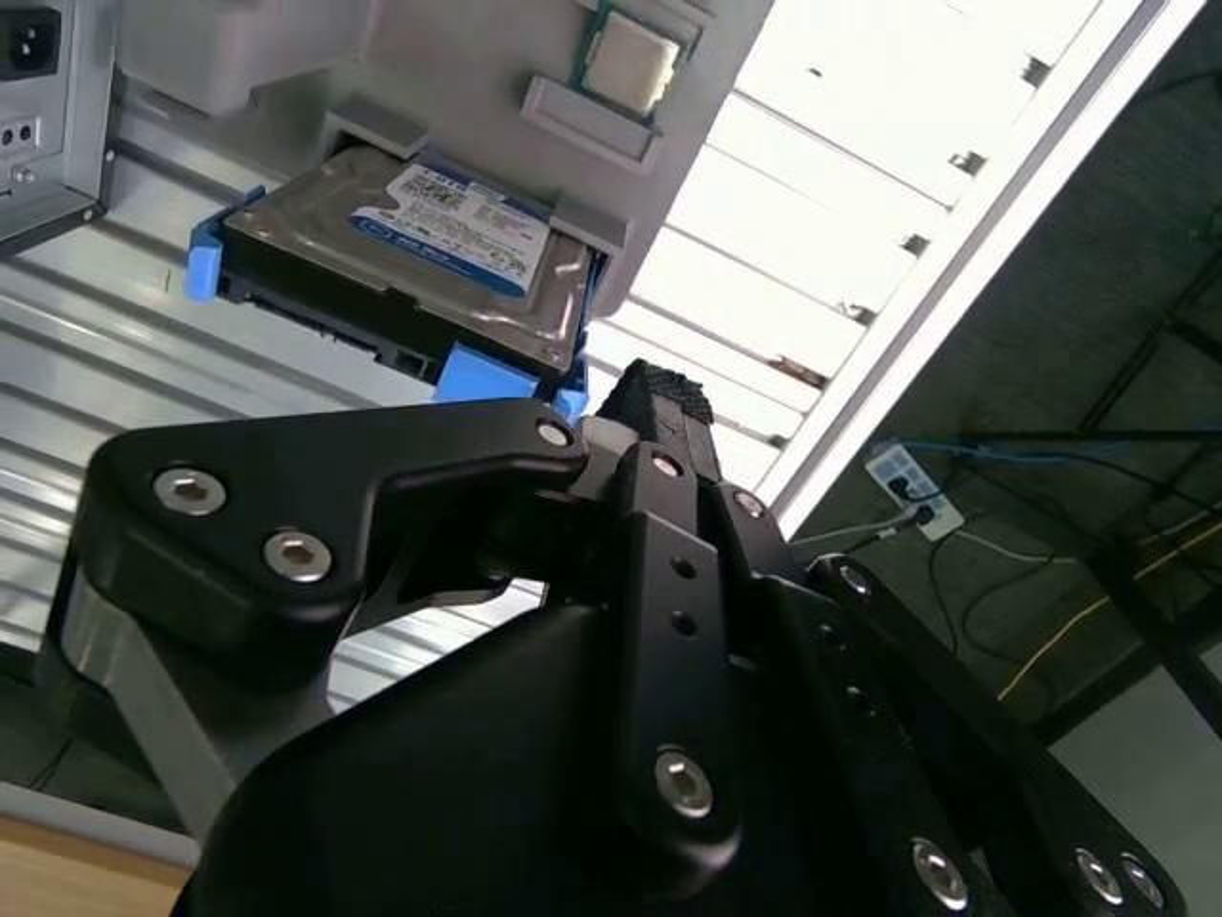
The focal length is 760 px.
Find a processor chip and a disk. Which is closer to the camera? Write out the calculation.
Processor chip: pixel (631, 69), depth: about 30.1 cm
Disk: pixel (413, 239), depth: about 24.2 cm
Comparison: 24.2 < 30.1
Answer: disk
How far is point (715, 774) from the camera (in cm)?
6.6
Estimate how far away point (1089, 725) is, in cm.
165.0
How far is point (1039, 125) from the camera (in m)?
0.32
